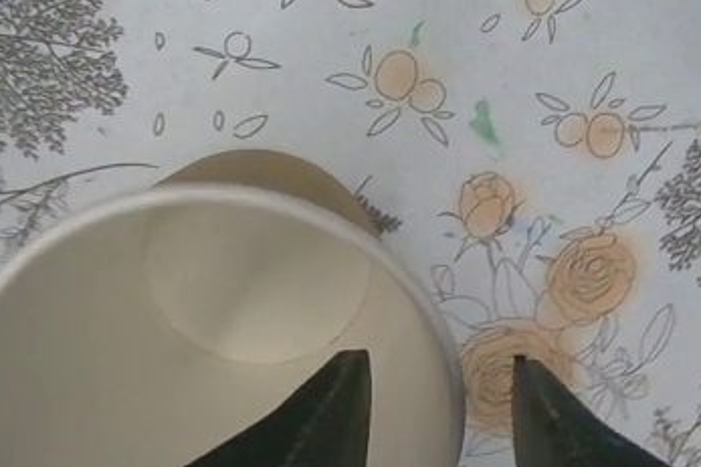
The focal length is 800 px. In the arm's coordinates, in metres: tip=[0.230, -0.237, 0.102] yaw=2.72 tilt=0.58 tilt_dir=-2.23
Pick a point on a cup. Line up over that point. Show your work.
Cup: at (164, 320)
Going straight down, the gripper lands at: (400, 252)
Offset right in the image ≈ -0.066 m
Offset up in the image ≈ -0.014 m
Image right, in the arm's axes = (cos(yaw), sin(yaw)) = (cos(2.72), sin(2.72)) = (-0.912, 0.409)
Image up, in the arm's axes = (-sin(yaw), cos(yaw)) = (-0.409, -0.912)
Move = offset right * image right + offset up * image up = -0.066 * (-0.912, 0.409) + (-0.014) * (-0.409, -0.912) = (0.066, -0.014) m
Goal = tip + move = (0.230, -0.237) + (0.066, -0.014) = (0.296, -0.251) m
Distance to move = sqrt(0.066^2 + (-0.014)^2) = 0.067 m
Lined up already (within 0.02 m)? 0.067 >= 0.02, so no
